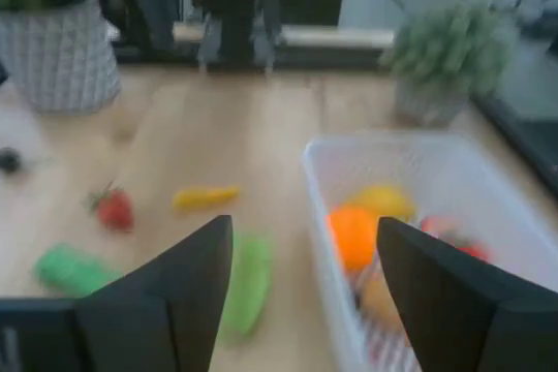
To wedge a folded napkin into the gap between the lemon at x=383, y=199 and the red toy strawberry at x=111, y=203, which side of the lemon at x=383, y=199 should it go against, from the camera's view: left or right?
left

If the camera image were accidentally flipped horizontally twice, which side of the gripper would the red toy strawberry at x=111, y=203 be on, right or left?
left

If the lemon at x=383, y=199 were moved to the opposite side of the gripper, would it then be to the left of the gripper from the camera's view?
yes

